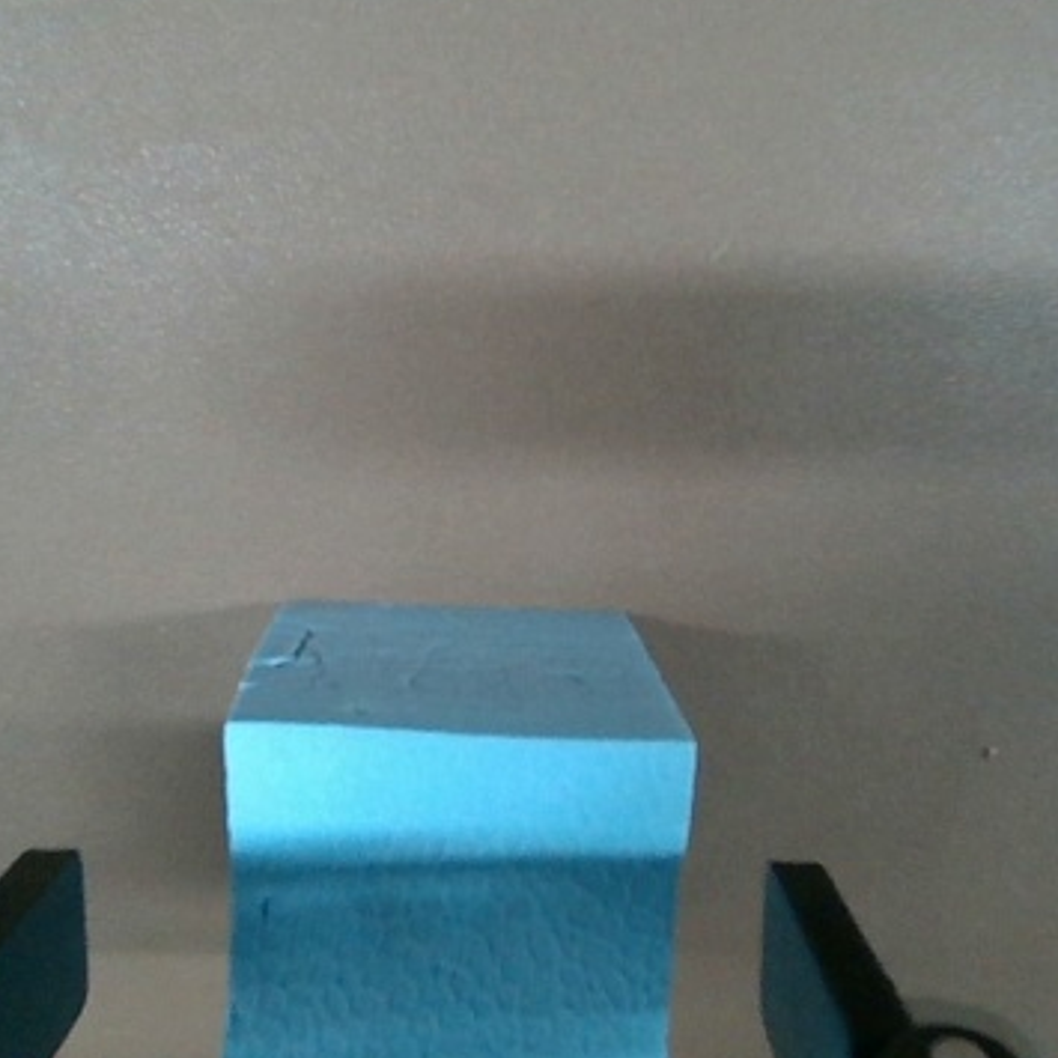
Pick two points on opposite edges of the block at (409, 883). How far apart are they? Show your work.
Actual size: about 5.7 cm
Edge pixels: (230, 879), (677, 889)
Apparent size = sqrt((677 - 230)^2 + (889 - 879)^2) = 447 px
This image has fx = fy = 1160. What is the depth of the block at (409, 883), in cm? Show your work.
Depth = focal length * actual size / apparent size = 1160 * 5.7 / 447 = 14.8 cm
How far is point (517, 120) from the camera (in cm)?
18.7
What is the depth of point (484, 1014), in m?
0.15
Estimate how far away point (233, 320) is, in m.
0.19
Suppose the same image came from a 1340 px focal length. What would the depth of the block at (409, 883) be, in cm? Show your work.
Depth = focal length * actual size / apparent size = 1340 * 5.7 / 447 = 17.1 cm
